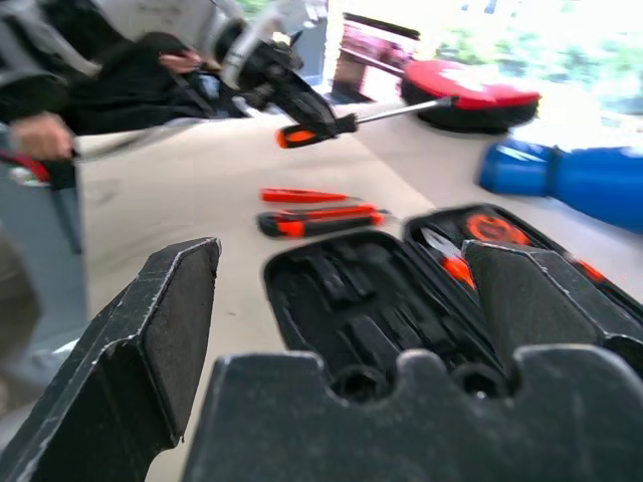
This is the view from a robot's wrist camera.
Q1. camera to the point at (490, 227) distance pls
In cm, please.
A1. ~40.6 cm

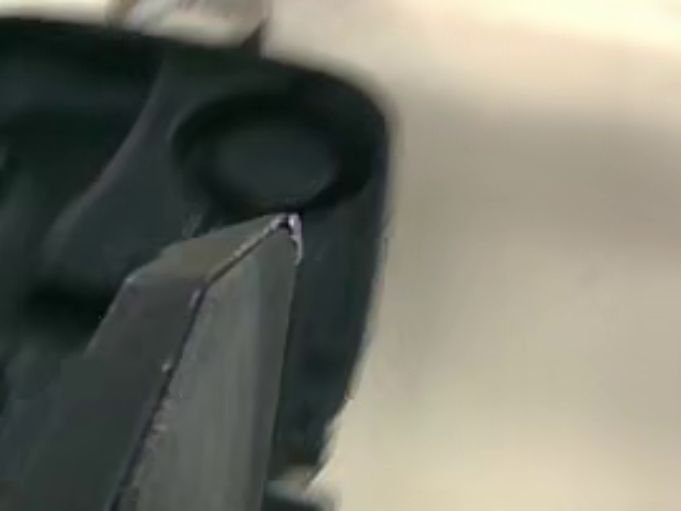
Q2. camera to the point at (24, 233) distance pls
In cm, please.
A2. ~26.1 cm

